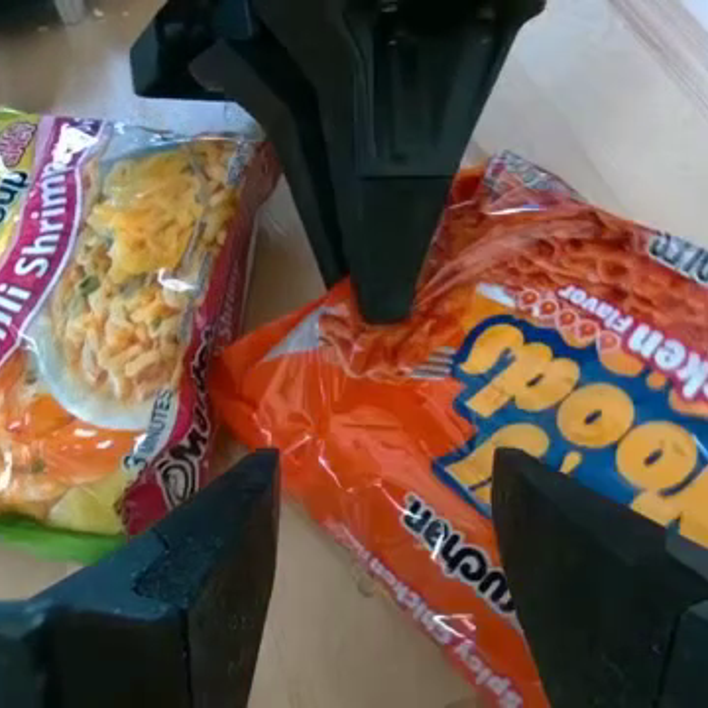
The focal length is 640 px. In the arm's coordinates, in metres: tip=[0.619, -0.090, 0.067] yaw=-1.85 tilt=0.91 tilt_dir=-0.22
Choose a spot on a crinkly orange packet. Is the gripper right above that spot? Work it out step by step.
Crinkly orange packet: at (616, 433)
Where the gripper would land: (384, 531)
Error right in the picture ≈ 0.050 m
Error up in the picture ≈ 0.017 m
Picture right, in the arm's axes = (cos(yaw), sin(yaw)) = (cos(-1.85), sin(-1.85)) = (-0.276, -0.961)
Picture up, in the arm's axes = (-sin(yaw), cos(yaw)) = (0.961, -0.276)
Move = error right * picture right + error up * picture up = 0.050 * (-0.276, -0.961) + 0.017 * (0.961, -0.276) = (0.003, -0.053) m
Goal = tip + move = (0.619, -0.090) + (0.003, -0.053) = (0.622, -0.143) m
Length of the move = sqrt(0.003^2 + (-0.053)^2) = 0.053 m
Lined up (within 0.02 m)? 0.053 >= 0.02, so no
